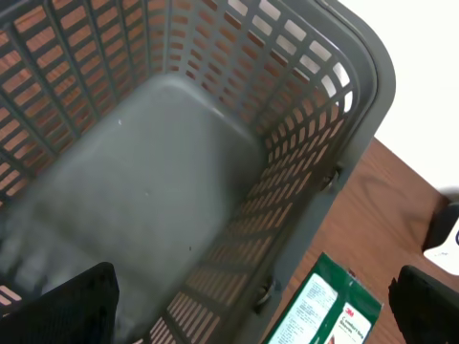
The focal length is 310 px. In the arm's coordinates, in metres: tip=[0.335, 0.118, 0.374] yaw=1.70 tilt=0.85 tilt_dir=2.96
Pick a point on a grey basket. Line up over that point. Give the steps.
Grey basket: at (233, 91)
Where the gripper would land: (167, 281)
Gap right in the image ≈ 0.064 m
Gap up in the image ≈ 0.273 m
Image right, in the arm's axes = (cos(yaw), sin(yaw)) = (cos(1.70), sin(1.70)) = (-0.129, 0.992)
Image up, in the arm's axes = (-sin(yaw), cos(yaw)) = (-0.992, -0.129)
Move = gap right × image right + gap up × image up = 0.064 × (-0.129, 0.992) + 0.273 × (-0.992, -0.129) = (-0.279, 0.028) m
New position = tip + move = (0.335, 0.118) + (-0.279, 0.028) = (0.056, 0.146) m
Length of the move = √((-0.279)² + 0.028²) = 0.280 m
Lined up before moving (within 0.02 m)? 0.280 ≥ 0.02, so no
